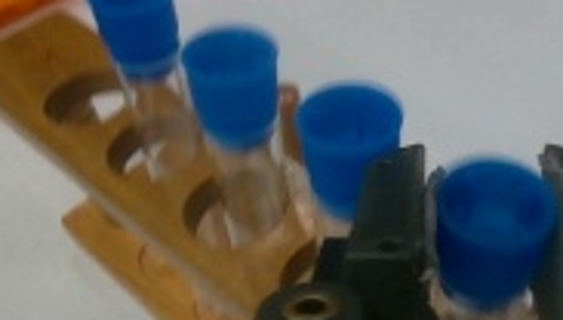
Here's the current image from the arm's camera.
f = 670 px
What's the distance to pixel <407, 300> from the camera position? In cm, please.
~7.3cm
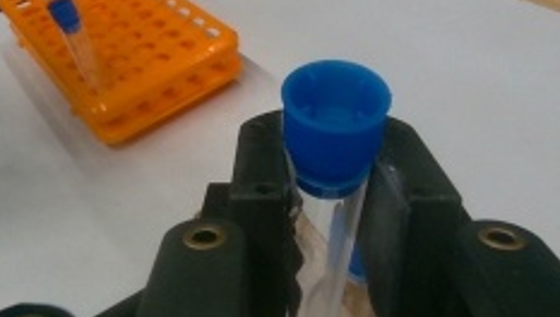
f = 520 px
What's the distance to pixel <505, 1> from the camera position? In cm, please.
~45.6cm
